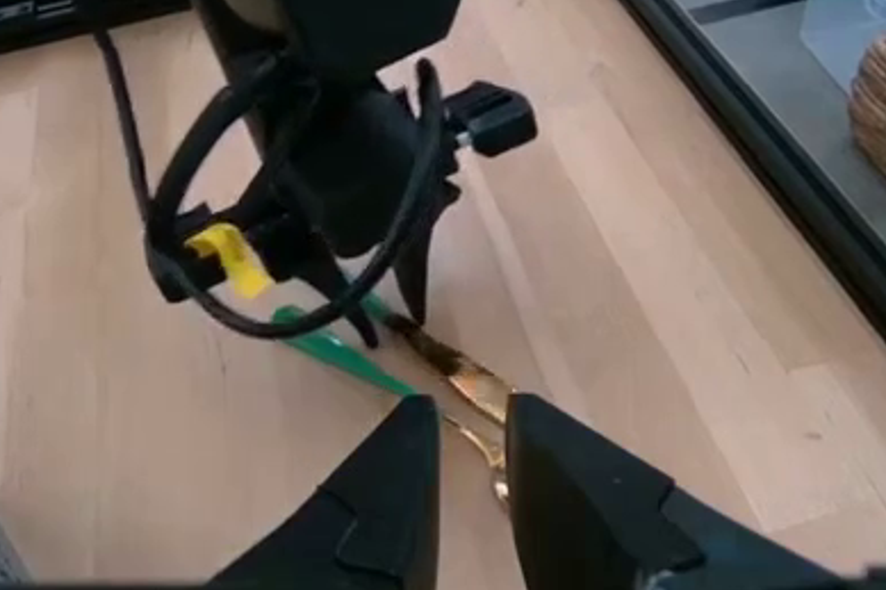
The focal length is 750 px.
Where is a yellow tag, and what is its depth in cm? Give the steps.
Pixel: (217, 242)
Edges: (205, 231), (267, 288)
Size in the image = sqrt((267 - 205)**2 + (288 - 231)**2) = 84 px
Actual size ~ 3.4 cm
Distance = focal length * actual size / size in the image = 750 * 3.4 / 84 = 30.4 cm
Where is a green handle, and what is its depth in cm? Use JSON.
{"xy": [335, 356], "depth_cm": 38.0}
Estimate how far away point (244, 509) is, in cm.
33.9
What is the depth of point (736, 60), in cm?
175.8
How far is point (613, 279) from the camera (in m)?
0.393
